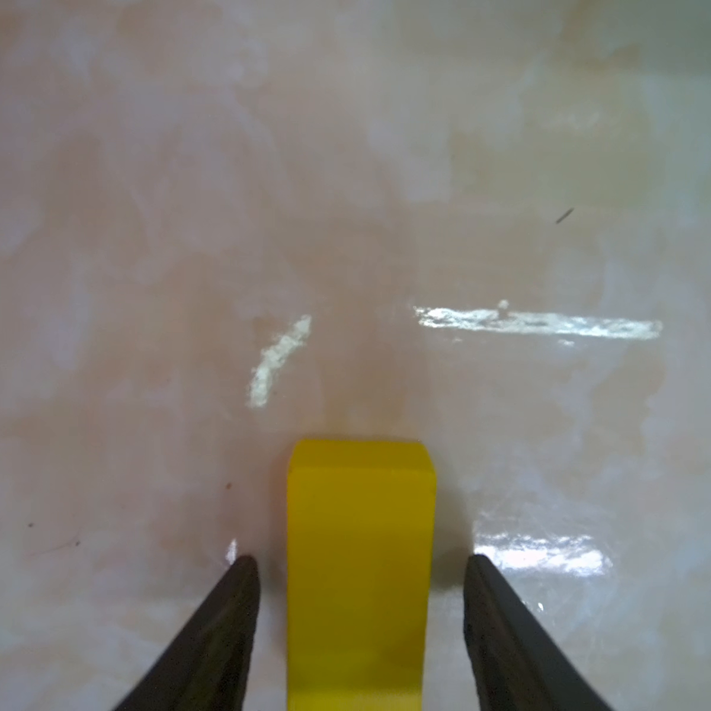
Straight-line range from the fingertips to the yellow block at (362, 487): 0.030 m.
